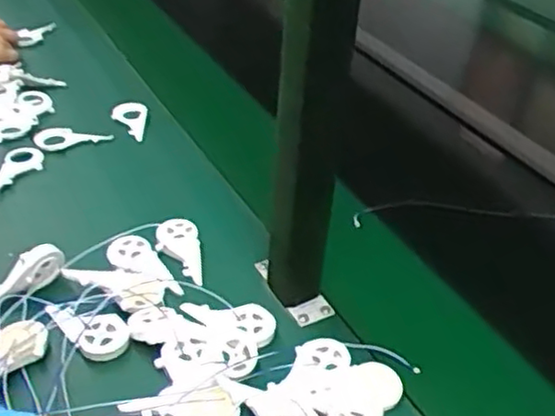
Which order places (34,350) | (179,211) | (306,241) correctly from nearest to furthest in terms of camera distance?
(34,350), (306,241), (179,211)

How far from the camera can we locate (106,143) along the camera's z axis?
89.8cm

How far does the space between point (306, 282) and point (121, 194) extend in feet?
0.931

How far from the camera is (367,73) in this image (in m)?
1.106

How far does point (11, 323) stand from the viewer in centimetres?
61.7

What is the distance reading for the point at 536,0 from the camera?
1.913 meters

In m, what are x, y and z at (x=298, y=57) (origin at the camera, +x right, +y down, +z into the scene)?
(0.017, -0.119, 0.532)

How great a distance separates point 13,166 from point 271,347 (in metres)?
0.420

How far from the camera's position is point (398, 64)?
1.078 metres

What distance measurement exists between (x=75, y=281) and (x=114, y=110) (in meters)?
0.359

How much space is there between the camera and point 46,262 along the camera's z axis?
2.154 feet

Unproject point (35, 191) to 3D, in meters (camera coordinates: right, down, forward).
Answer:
(-0.289, -0.019, 0.815)

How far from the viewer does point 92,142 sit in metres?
0.894

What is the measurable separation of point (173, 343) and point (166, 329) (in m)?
0.017

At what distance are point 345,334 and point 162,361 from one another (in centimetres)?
17.7

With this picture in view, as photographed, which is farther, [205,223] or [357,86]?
[357,86]

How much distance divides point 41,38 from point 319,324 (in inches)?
28.86

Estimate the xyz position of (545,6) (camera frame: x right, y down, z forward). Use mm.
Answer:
(779, -585, 1931)

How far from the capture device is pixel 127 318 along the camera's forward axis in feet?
2.056

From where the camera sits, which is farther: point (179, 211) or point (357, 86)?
point (357, 86)

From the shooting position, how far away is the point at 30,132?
88.9 centimetres

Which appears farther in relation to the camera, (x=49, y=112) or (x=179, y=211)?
(x=49, y=112)

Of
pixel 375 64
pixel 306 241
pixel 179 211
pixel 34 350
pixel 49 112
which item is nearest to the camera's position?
pixel 34 350
